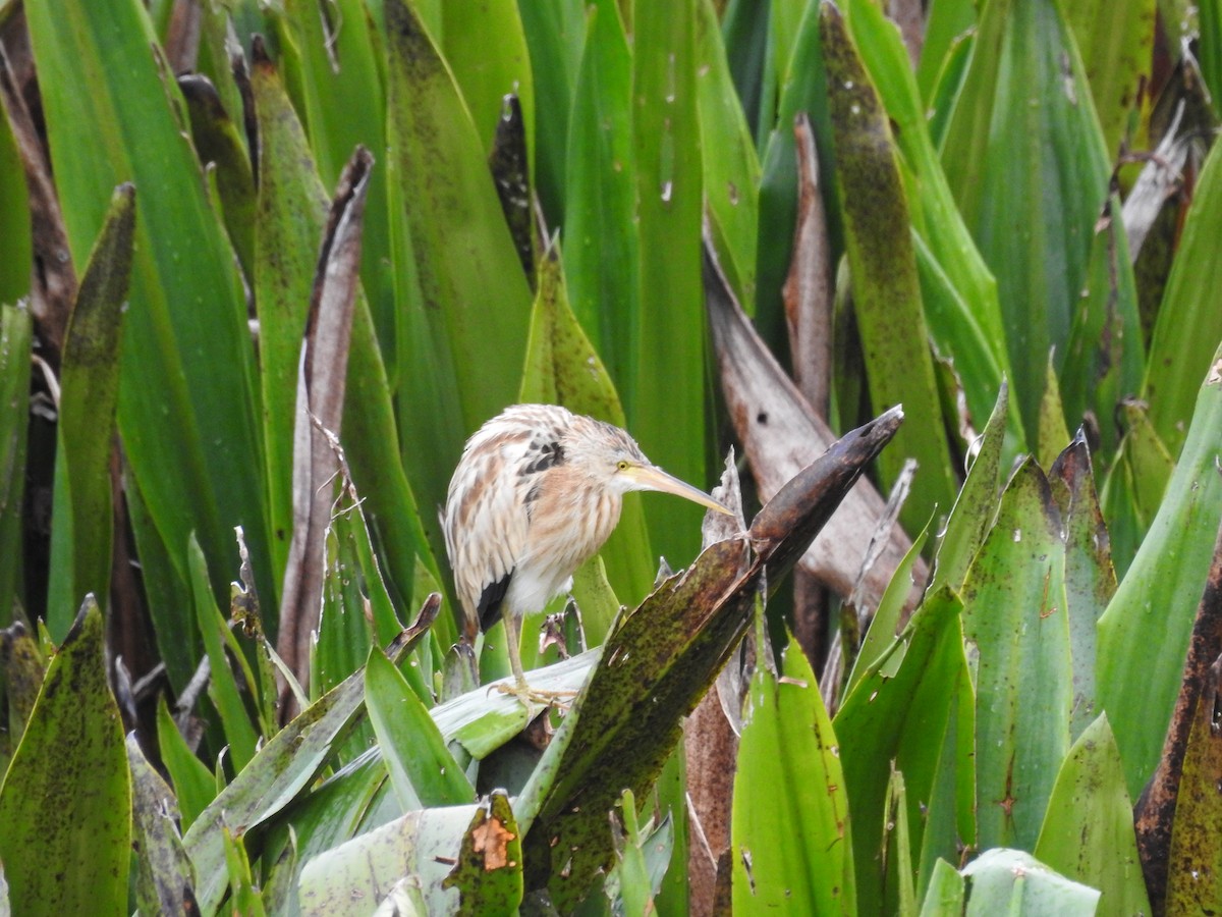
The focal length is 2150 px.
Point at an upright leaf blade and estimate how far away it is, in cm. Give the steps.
Pixel: (92, 412)
Endpoints: (66, 629), (117, 189)
Span in pixels = √((117 − 66)² + (629 − 189)²) = 443 px
Real span ≈ 23.8 cm
Distance = focal length × real span / span in pixels = 2150 × 23.8 / 443 = 115.5 cm
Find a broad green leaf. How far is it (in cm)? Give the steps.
Pixel: (285, 342)
Endpoints: (256, 63), (387, 636)
Span in pixels = √((387 − 256)² + (636 − 63)²) = 588 px
Real span ≈ 31.4 cm
Distance = focal length × real span / span in pixels = 2150 × 31.4 / 588 = 114.8 cm
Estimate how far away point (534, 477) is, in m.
1.046
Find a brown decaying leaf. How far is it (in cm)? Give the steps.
Pixel: (322, 411)
Endpoints: (287, 714), (360, 147)
Span in pixels = √((360 − 287)² + (714 − 147)²) = 572 px
Real span ≈ 29.1 cm
Distance = focal length × real span / span in pixels = 2150 × 29.1 / 572 = 109.4 cm
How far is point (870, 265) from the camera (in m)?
1.164
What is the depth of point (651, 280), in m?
1.151
